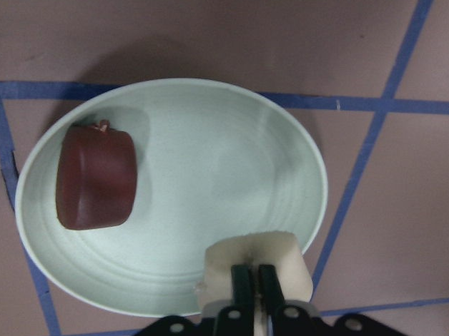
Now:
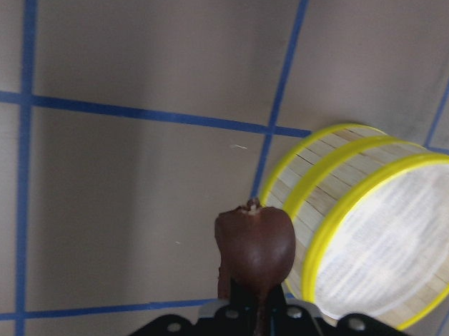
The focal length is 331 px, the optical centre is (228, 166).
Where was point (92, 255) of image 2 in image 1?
[382, 262]
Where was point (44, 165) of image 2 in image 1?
[374, 177]
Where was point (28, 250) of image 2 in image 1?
[328, 260]
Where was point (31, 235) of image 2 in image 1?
[335, 246]
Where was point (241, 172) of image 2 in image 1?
out of view
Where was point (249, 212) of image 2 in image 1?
moved
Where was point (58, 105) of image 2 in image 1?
[414, 110]
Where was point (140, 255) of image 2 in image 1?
[426, 260]
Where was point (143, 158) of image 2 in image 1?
out of view
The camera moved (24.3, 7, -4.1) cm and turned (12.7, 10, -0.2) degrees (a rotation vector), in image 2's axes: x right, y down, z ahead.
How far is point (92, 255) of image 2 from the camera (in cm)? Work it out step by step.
In image 1: (382, 262)
Lens distortion: small
With the camera's turn undone = (382, 262) rotated by (-12.7, -10, 0.2) degrees = (326, 339)
Disparity in x = 326 − 92 = 234 px
Pixels from centre = 326 − 228 = 98 px
Depth = (focal length × move right − pixels from centre × move ahead) ÷ disparity = (331 × 24.3 − 98 × (-4.1)) ÷ 234 = (8043.3 − (-401.8)) ÷ 234 = 8445.1 ÷ 234 = 36.1 cm
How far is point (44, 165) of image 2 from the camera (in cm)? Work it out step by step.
In image 1: (374, 177)
Lens distortion: small
With the camera's turn undone = (374, 177) rotated by (-12.7, -10, 0.2) degrees = (312, 250)
Disparity in x = 312 − 44 = 268 px
Pixels from centre = 312 − 228 = 84 px
Depth = (focal length × move right − pixels from centre × move ahead) ÷ disparity = (331 × 24.3 − 84 × (-4.1)) ÷ 268 = (8043.3 − (-344.4)) ÷ 268 = 8387.7 ÷ 268 = 31.3 cm
